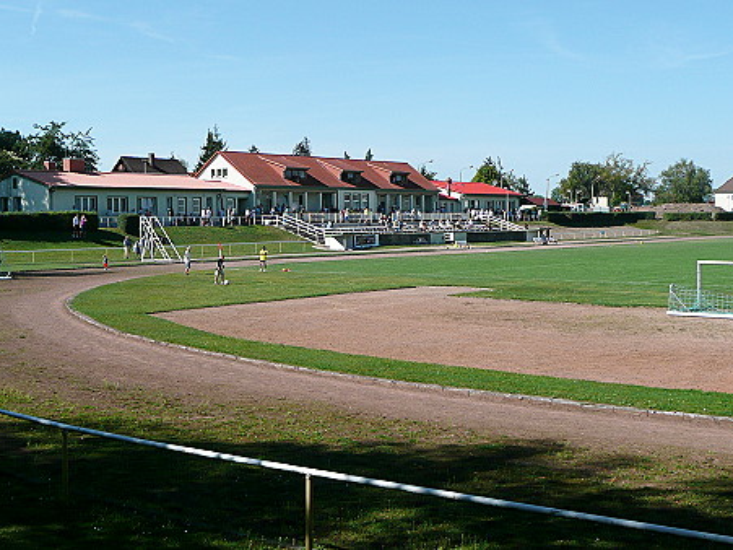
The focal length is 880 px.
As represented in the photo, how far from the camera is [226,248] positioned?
66755 mm

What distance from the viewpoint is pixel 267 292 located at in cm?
3643

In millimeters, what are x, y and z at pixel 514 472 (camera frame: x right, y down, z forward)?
(1727, 2310, 10397)

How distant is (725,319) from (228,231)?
54176mm

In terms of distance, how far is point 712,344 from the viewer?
22.4 meters

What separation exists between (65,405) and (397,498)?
7.47 metres

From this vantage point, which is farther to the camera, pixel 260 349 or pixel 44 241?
pixel 44 241

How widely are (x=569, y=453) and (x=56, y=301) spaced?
25.3 meters

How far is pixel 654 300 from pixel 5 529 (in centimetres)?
2824

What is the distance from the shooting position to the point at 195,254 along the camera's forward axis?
6393 centimetres

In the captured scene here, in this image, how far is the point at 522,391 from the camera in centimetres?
1593

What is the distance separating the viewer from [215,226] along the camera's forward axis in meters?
78.1

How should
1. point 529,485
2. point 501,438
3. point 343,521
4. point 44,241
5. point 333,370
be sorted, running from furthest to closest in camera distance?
1. point 44,241
2. point 333,370
3. point 501,438
4. point 529,485
5. point 343,521

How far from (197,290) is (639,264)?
28.5 m

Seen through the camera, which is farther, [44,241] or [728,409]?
[44,241]

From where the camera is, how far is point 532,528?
8.13 meters

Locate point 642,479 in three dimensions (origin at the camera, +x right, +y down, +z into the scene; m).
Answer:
(3.16, 2.34, 10.24)

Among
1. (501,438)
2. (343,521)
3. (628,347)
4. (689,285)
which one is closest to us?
(343,521)

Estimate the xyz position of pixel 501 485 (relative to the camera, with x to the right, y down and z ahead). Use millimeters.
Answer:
(1489, 2328, 9825)

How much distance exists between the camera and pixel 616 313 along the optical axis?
94.7 feet

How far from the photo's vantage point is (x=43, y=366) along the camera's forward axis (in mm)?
18399

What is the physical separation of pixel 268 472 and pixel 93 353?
11502 mm

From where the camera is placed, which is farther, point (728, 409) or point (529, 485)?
point (728, 409)
